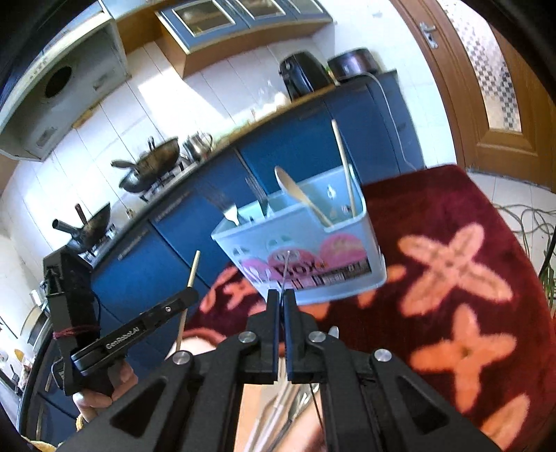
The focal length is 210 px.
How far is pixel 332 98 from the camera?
0.799m

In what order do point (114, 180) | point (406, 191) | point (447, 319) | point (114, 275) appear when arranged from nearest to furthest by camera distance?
point (447, 319) < point (406, 191) < point (114, 275) < point (114, 180)

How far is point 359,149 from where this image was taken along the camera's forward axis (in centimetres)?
94.2

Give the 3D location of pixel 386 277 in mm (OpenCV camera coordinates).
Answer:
(138, 46, 246)

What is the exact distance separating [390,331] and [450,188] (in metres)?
0.293

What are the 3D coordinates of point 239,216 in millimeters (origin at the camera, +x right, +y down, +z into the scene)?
(-57, -37, 309)

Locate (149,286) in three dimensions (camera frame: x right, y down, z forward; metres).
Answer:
(-0.467, 0.163, 0.655)

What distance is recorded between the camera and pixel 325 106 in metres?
0.794

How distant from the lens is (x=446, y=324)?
0.150 metres

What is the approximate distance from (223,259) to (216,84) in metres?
1.049

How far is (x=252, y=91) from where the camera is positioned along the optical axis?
1.095 metres

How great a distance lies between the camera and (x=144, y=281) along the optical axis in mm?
643

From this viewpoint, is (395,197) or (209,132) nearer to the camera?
(395,197)

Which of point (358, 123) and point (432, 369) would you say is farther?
point (358, 123)

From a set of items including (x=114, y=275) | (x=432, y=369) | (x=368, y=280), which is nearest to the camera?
(x=432, y=369)

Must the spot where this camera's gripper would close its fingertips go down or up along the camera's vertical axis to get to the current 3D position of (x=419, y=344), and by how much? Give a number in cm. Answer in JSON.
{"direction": "down", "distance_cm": 6.3}

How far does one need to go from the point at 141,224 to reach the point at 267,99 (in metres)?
0.871

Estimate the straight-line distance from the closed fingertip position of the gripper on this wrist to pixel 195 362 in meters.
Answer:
0.071

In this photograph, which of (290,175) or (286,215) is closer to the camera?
(286,215)

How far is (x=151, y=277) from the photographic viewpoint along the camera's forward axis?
65.3 centimetres

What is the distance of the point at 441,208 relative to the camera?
10.67 inches

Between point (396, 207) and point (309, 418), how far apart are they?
13.79 inches

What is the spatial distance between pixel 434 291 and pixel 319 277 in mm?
142

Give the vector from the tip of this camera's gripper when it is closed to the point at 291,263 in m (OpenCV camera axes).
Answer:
(0.013, -0.011, 0.122)

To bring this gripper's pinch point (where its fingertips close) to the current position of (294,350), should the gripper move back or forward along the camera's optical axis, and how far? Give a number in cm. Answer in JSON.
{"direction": "back", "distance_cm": 5.5}

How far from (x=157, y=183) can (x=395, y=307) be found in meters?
0.950

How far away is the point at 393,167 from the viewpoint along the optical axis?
1101 mm
